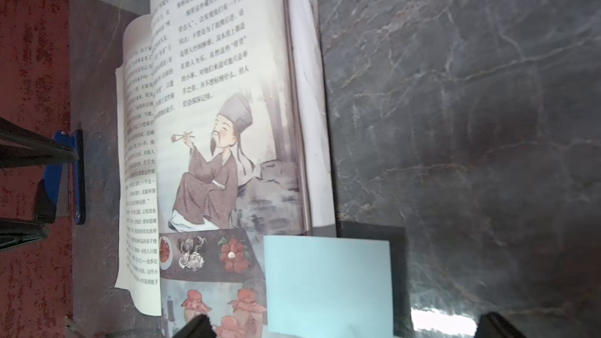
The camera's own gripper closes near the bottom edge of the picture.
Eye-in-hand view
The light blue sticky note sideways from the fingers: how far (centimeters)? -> 0.8cm left
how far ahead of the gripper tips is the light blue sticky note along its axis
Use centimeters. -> 5.0cm
